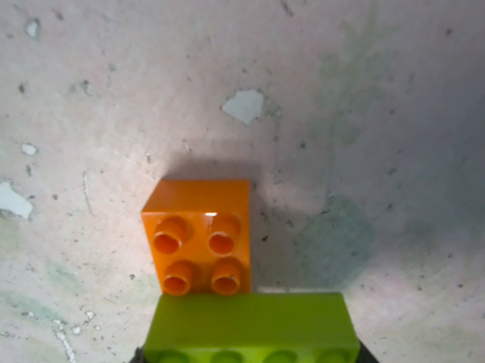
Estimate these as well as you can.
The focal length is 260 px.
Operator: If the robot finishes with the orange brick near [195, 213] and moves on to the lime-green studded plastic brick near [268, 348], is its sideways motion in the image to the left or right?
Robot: right
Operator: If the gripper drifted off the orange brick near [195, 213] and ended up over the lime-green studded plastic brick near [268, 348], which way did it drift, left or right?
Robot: right
